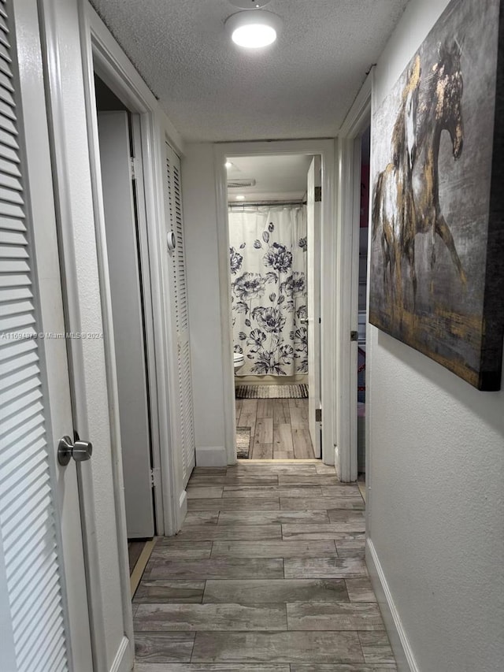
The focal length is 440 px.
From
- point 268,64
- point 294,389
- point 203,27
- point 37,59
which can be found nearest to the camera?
point 37,59

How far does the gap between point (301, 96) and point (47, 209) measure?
1.44 m

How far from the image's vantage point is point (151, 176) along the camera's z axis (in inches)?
79.4

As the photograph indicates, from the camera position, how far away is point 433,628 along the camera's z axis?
3.83 ft

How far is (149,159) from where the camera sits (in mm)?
1999

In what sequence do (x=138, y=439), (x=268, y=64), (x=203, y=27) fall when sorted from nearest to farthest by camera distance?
(x=203, y=27) → (x=268, y=64) → (x=138, y=439)

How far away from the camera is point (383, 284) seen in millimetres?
1509

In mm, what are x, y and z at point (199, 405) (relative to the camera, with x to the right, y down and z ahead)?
(-362, 479, 3037)

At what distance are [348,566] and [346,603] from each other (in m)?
0.23

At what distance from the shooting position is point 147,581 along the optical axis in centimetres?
195

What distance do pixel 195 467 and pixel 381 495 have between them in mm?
1645

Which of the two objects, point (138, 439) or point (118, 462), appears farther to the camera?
point (138, 439)

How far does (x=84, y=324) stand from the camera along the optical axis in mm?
1216

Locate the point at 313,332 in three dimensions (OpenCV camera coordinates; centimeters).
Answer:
(42, -2, 304)

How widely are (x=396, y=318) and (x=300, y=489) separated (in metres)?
1.70

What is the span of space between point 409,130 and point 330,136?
63.7 inches

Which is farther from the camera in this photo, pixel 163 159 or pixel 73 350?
pixel 163 159

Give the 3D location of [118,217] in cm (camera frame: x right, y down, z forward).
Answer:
(-61, -54, 200)

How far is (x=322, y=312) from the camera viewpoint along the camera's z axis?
115 inches

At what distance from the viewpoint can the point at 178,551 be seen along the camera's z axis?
2.15 meters

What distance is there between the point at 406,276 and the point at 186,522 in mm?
1844

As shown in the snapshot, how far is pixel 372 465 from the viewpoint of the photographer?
1.87 meters

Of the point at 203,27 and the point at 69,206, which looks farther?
the point at 203,27
